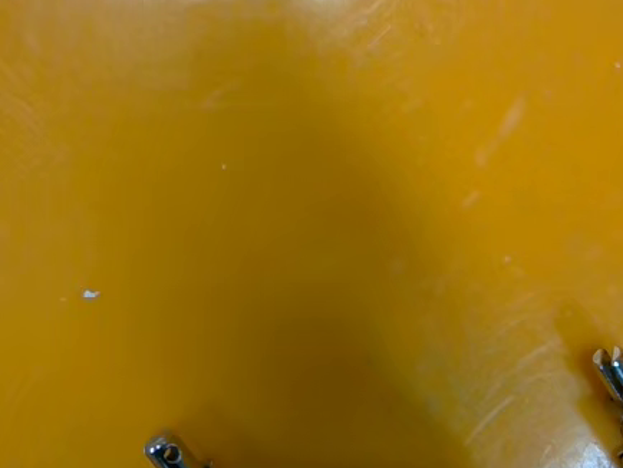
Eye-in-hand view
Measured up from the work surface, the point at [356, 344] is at 0 millimeters.
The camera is 86 millimeters above the work surface.
